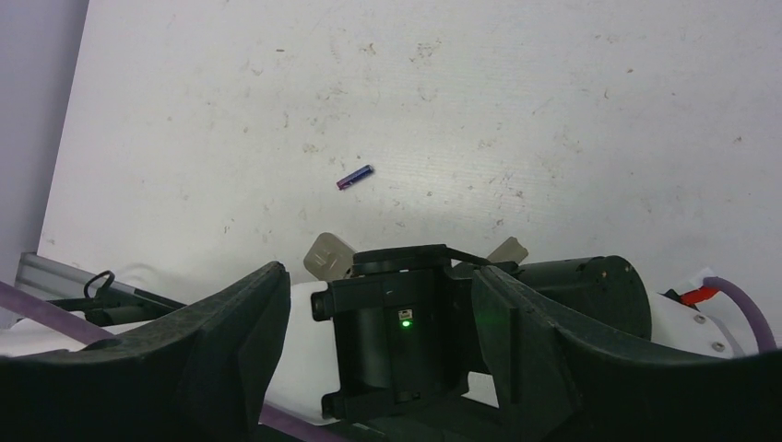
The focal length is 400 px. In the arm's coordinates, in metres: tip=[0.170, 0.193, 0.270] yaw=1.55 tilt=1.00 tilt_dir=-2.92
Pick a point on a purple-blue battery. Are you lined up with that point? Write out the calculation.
Purple-blue battery: pixel (365, 170)
Where the gripper would land if it went straight down: (423, 264)
Offset right in the image ≈ -0.120 m
Offset up in the image ≈ 0.097 m
Image right, in the arm's axes = (cos(yaw), sin(yaw)) = (cos(1.55), sin(1.55)) = (0.021, 1.000)
Image up, in the arm's axes = (-sin(yaw), cos(yaw)) = (-1.000, 0.021)
Move = offset right * image right + offset up * image up = -0.120 * (0.021, 1.000) + 0.097 * (-1.000, 0.021) = (-0.100, -0.118) m
Target = tip + move = (0.170, 0.193) + (-0.100, -0.118) = (0.070, 0.075) m
Length of the move = sqrt((-0.100)^2 + (-0.118)^2) = 0.155 m
Lined up (within 0.02 m)? 0.155 >= 0.02, so no
